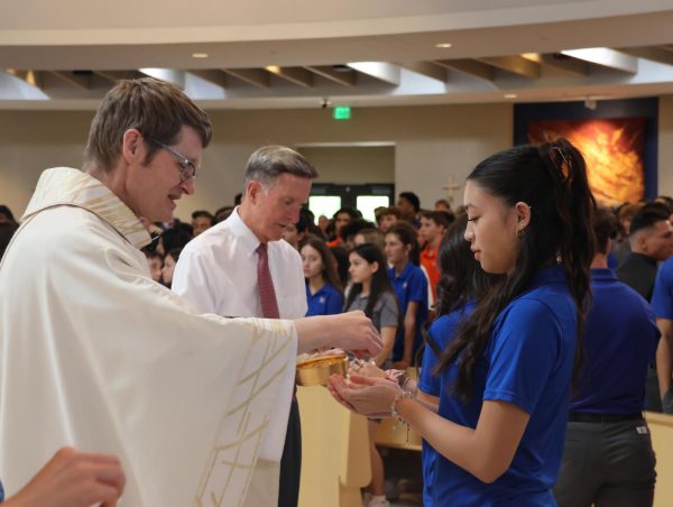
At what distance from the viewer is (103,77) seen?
1641cm

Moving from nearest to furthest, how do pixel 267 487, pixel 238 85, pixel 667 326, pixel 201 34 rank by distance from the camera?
pixel 267 487, pixel 667 326, pixel 201 34, pixel 238 85

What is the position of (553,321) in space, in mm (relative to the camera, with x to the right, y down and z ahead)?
(473, 148, 2209)

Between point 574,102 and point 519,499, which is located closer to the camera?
point 519,499

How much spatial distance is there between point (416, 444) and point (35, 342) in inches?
184

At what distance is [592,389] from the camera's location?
361 centimetres

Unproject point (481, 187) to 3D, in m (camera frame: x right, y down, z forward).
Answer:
(0.34, -0.15, 2.34)

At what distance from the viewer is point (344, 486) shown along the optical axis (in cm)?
544

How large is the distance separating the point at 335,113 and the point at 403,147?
1.44 m

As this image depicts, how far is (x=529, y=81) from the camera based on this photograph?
15000 mm

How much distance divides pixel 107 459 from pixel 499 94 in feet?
49.7

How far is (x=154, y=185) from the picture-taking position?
238cm

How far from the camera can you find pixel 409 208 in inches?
528

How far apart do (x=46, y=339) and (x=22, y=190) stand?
18.2m

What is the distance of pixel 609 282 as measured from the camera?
3791 millimetres

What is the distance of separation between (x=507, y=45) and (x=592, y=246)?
9376mm

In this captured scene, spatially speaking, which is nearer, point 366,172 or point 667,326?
point 667,326

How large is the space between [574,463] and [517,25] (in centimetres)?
723

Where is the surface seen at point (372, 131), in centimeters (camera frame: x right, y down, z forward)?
(66, -221, 1842)

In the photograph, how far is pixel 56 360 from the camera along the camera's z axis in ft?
6.93

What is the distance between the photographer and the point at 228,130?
62.1 ft

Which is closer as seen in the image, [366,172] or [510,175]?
[510,175]

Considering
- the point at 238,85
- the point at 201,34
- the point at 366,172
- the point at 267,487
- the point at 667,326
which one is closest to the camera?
the point at 267,487
